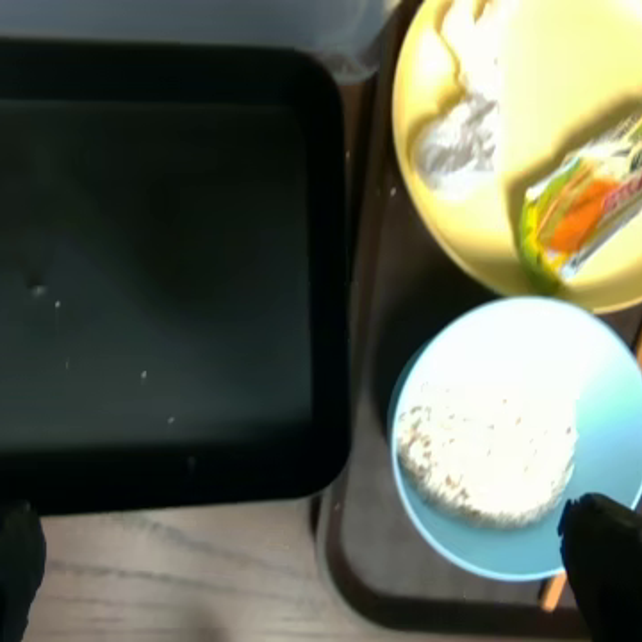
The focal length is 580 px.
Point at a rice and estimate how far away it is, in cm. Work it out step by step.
Pixel: (485, 437)
Edge pixels: (398, 445), (571, 467)
Span in pixels = √((571 − 398)² + (467 − 445)²) = 174 px
Physical span ≈ 8.9 cm
Distance = focal length × physical span ÷ span in pixels = 580 × 8.9 ÷ 174 = 29.7 cm
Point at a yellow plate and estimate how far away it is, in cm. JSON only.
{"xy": [601, 54], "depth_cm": 29.7}
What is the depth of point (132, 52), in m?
0.230
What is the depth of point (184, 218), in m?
0.268
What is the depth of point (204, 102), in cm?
26.9
